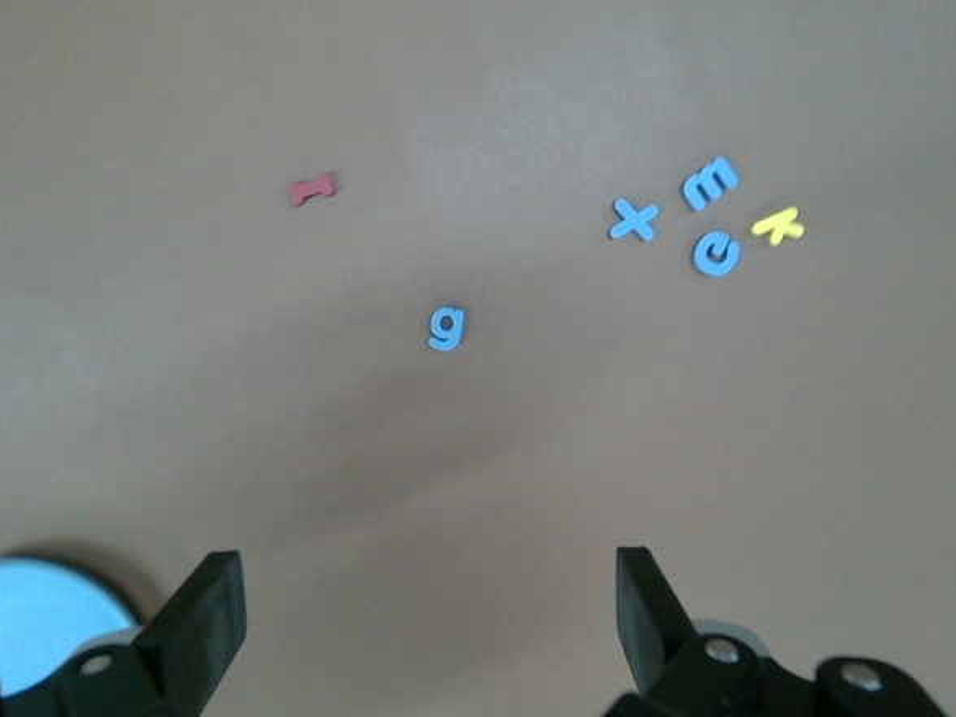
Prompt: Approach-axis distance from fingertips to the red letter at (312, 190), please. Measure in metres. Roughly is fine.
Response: 0.32

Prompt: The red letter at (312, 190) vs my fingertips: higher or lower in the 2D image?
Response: higher

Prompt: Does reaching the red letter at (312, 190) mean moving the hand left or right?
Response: left

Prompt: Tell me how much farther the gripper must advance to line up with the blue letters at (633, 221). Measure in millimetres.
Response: 314

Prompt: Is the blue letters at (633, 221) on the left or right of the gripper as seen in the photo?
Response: right

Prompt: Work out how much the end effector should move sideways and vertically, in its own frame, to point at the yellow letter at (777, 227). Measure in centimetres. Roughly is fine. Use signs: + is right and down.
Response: [24, -10]

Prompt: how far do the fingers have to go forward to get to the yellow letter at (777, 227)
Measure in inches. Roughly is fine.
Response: 12

